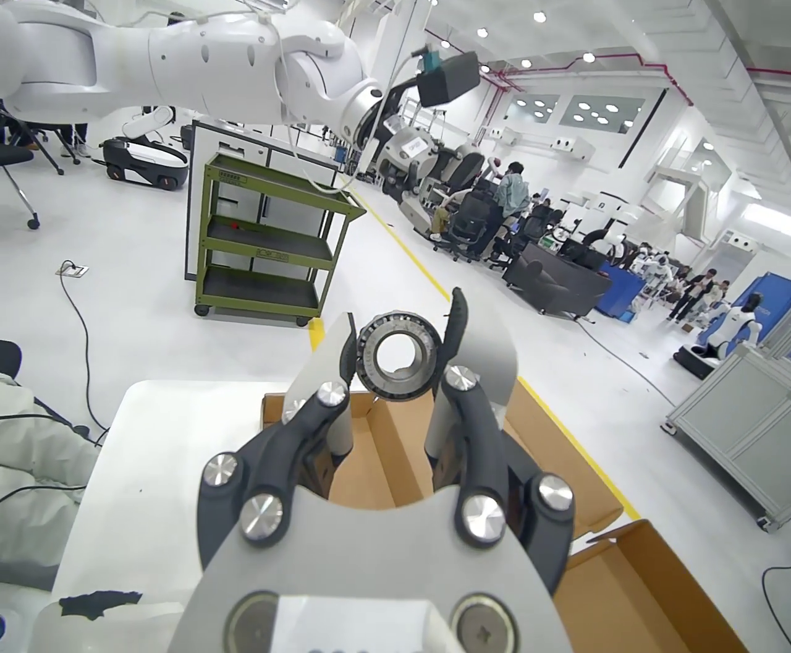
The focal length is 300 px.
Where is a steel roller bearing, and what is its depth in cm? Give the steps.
Location: (410, 381)
Edge pixels: (390, 400), (404, 312)
Size in pixels = sqrt((404 - 390)**2 + (400 - 312)**2) = 89 px
Physical size ~ 3.6 cm
Distance from the camera = focal length * physical size / size in pixels = 300 * 3.6 / 89 = 12.1 cm
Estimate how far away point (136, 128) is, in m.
2.515
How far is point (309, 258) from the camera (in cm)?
149.7
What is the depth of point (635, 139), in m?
4.829
